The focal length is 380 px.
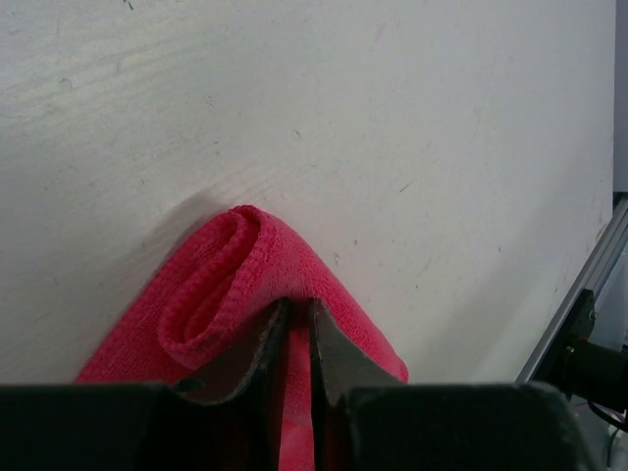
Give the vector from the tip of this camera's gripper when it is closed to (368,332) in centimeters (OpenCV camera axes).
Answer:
(2.8, 1.4, 0.8)

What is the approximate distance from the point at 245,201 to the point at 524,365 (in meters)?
0.377

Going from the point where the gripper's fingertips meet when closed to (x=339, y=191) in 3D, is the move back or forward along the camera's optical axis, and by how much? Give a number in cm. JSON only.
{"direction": "forward", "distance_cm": 3.8}

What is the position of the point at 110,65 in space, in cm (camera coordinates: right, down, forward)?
(-6.5, -5.3, 11.6)

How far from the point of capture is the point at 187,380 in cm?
7.3

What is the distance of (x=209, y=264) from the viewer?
0.432 feet

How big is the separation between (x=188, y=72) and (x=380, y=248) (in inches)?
5.12

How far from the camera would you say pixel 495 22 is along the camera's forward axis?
25.5 centimetres

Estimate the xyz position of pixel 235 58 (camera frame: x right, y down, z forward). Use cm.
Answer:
(-3.2, -6.7, 14.2)

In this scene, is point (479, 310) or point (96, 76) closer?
point (96, 76)

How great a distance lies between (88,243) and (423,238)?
0.183 metres

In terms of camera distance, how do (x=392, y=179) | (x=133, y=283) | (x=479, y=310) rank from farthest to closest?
(x=479, y=310)
(x=392, y=179)
(x=133, y=283)

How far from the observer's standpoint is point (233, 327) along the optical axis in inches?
4.73

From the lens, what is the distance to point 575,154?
15.73 inches

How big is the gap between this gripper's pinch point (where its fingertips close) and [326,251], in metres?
0.044

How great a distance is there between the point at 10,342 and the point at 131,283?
3.6 cm

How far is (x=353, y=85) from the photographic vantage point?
18.2cm

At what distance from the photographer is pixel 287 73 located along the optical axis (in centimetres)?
15.7

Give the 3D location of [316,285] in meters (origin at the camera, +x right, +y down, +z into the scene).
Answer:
(-0.001, 0.017, 0.144)

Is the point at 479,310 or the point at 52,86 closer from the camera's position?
the point at 52,86

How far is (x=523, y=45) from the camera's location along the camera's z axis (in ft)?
0.941

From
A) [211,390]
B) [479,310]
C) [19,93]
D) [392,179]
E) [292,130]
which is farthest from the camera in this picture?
[479,310]

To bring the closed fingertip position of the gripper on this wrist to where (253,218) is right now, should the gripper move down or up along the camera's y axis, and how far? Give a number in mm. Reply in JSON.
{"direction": "up", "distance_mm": 32}

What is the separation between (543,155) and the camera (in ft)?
1.126

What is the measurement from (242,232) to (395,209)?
0.109m

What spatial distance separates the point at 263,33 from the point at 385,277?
5.44 inches

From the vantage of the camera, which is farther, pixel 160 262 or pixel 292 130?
pixel 292 130
